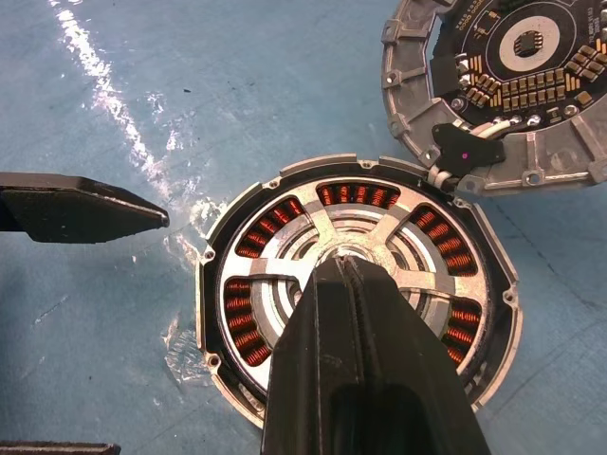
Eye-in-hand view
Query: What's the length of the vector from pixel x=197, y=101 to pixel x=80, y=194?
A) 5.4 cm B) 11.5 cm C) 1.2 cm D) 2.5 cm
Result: B
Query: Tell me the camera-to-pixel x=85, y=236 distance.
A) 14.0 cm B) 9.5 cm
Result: A
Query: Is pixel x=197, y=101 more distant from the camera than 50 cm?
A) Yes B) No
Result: B
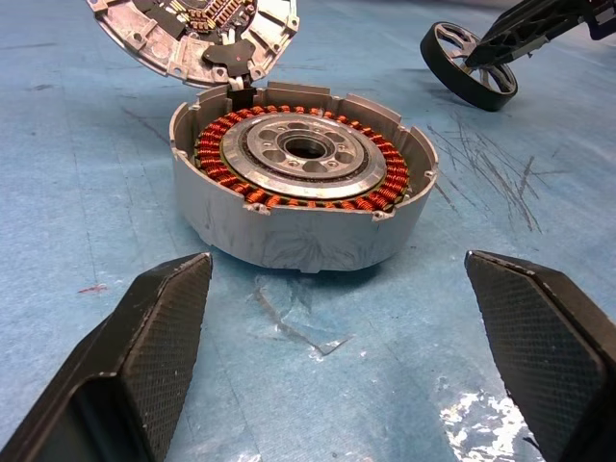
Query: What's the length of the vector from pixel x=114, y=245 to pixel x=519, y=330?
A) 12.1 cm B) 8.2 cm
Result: A
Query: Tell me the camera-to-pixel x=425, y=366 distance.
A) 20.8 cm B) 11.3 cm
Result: B
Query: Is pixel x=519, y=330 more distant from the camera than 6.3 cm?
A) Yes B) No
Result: A
